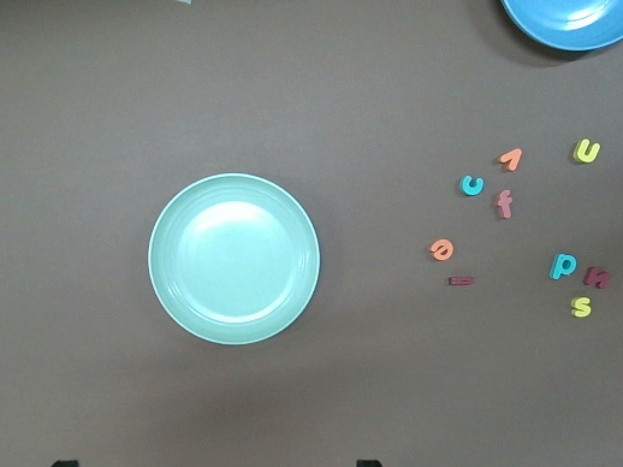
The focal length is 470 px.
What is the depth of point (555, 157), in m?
0.552
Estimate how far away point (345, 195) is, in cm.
55.5
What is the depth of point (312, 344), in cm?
57.9
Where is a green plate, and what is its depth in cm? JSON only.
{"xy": [233, 246], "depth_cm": 55.6}
